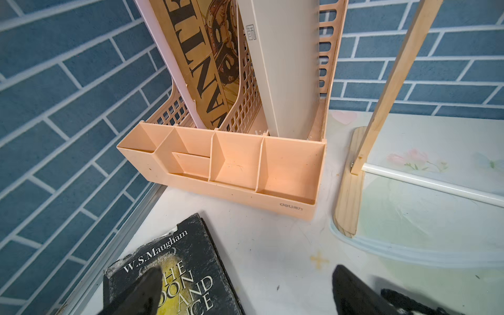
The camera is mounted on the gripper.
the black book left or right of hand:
Left.
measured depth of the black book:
22.7 cm.
